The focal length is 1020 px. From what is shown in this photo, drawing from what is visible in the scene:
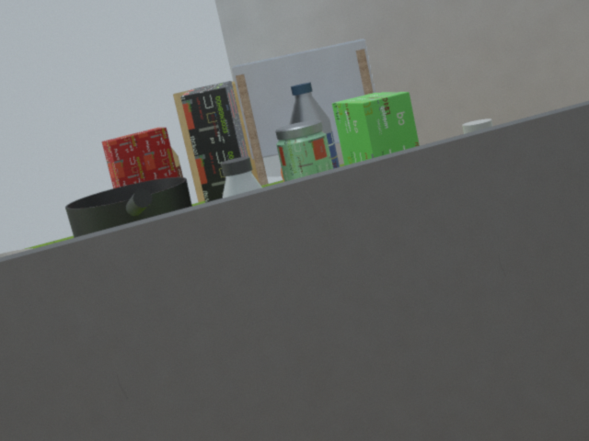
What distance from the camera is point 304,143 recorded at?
1.362 m

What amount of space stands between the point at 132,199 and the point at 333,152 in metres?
0.388

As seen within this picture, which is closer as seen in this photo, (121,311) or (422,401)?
(121,311)

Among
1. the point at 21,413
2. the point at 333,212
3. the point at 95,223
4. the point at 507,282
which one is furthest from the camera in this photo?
the point at 95,223

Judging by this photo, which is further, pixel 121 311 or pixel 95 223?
pixel 95 223

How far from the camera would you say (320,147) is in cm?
137.3

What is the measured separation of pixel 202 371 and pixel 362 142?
486mm

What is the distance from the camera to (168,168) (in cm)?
156.6

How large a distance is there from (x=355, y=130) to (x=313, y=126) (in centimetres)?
15.2

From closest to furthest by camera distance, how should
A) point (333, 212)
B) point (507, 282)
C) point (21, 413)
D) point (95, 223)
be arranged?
point (21, 413)
point (333, 212)
point (507, 282)
point (95, 223)

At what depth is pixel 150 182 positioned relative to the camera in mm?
1490

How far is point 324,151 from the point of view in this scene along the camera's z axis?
137.8 cm

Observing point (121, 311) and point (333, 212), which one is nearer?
point (121, 311)

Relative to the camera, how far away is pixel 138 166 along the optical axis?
60.75 inches

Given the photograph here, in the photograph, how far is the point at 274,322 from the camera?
0.822 meters

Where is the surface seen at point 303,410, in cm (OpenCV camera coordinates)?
(0.7, 15.6, 83.9)

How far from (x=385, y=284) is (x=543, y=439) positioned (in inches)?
8.70

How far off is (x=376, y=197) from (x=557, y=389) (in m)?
0.255

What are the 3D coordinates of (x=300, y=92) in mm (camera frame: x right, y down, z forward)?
(9, -183, 1452)

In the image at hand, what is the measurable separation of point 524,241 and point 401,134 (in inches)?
13.45

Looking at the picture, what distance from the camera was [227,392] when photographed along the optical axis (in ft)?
2.674

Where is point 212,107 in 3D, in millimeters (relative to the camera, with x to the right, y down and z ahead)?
(-109, -151, 1352)

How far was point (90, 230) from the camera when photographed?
4.429 feet
